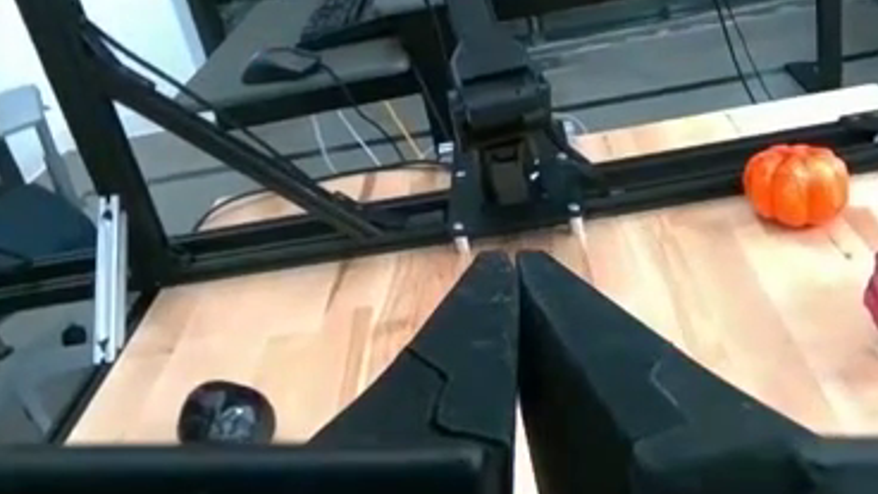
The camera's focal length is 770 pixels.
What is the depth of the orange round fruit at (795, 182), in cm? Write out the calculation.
True size ≈ 6.9 cm
Opposite edges: (795, 144), (795, 227)
Size in the image = 227 - 144 = 83 px
Distance from the camera = focal length · true size / size in the image = 770 · 6.9 / 83 = 64.0 cm
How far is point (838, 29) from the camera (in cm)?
264.0
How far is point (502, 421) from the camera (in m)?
0.061
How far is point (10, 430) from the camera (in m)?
1.758
